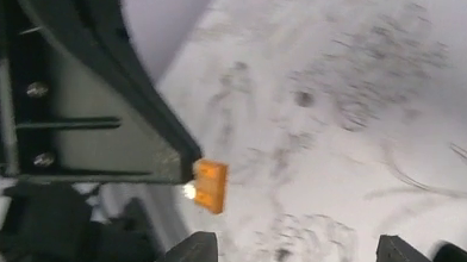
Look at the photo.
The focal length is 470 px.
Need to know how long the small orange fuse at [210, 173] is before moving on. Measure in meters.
0.019 meters.
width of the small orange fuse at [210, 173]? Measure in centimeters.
1.3 centimeters.
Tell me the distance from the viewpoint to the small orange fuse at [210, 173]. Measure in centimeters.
18.2 centimeters.
